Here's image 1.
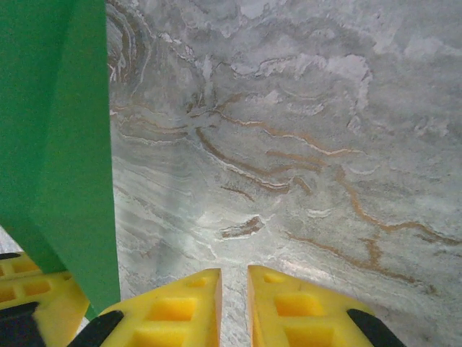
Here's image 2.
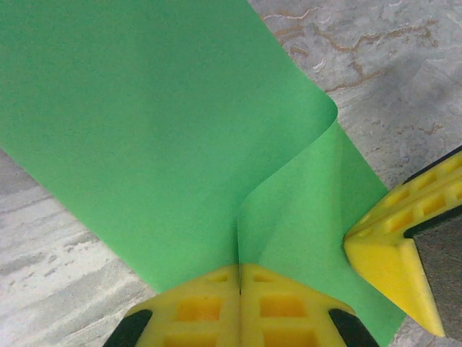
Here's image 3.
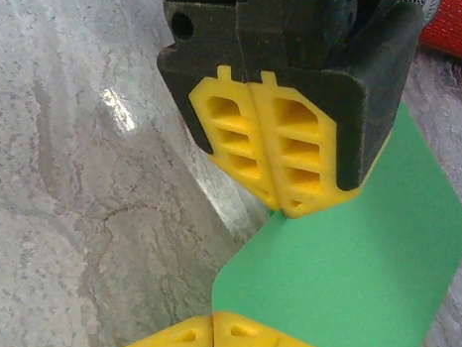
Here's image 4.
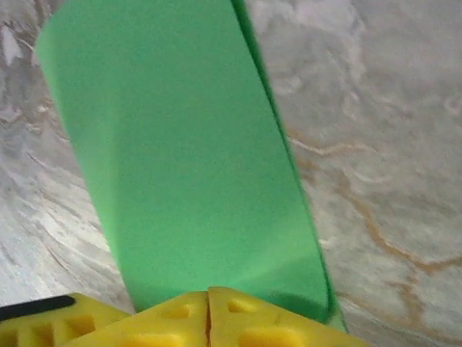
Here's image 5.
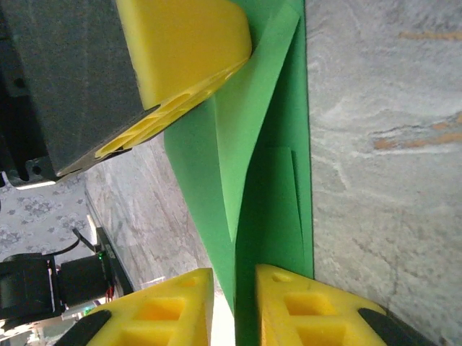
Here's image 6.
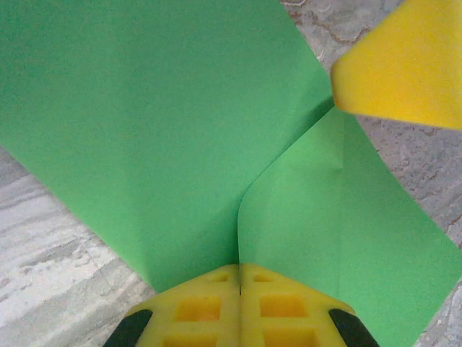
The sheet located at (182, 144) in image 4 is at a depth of 4.6in.
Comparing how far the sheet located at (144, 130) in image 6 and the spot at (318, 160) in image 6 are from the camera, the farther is the spot at (318, 160) in image 6.
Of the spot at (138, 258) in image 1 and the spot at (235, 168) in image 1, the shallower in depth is the spot at (235, 168) in image 1.
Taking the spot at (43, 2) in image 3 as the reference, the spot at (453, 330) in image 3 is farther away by 1.4in.
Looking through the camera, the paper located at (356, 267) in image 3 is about 6.4in away.
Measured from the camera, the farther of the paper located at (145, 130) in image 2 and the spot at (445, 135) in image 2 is the spot at (445, 135) in image 2.
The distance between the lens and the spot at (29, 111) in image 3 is 5.3in.
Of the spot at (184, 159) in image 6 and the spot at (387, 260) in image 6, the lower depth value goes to the spot at (184, 159) in image 6.
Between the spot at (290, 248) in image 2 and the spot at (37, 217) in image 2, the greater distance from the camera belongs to the spot at (290, 248) in image 2.
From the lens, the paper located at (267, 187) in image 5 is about 3.7in away.
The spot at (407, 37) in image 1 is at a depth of 3.0in.
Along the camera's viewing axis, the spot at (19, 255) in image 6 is 2.8in out.
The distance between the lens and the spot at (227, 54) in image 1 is 4.6in.
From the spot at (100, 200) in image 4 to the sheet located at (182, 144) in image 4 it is 2.5in.
